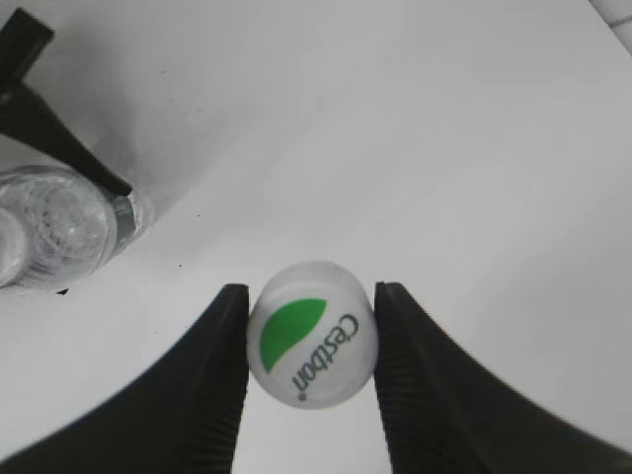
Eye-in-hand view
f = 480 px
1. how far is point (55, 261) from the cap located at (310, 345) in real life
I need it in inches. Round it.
6
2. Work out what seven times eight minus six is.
It is 50.
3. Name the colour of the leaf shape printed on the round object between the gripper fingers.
The leaf shape is green.
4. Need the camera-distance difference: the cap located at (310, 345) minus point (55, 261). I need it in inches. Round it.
-4
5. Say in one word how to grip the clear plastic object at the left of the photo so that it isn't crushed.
Gently
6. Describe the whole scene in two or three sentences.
Two dark gripper fingers reach in from the bottom of the photo, with a round white object with printed lettering between them. A clear object with a white round part and a black item sit at the left edge. The surface beneath them is plain and pale, and mostly empty.
